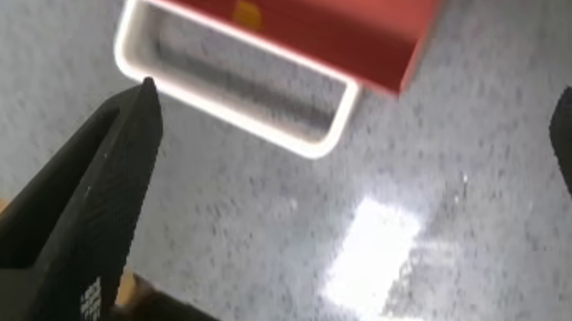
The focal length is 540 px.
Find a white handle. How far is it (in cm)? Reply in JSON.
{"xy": [303, 143], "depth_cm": 30.1}
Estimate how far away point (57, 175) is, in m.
0.091
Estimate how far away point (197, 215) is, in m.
0.365
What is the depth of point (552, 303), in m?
0.311
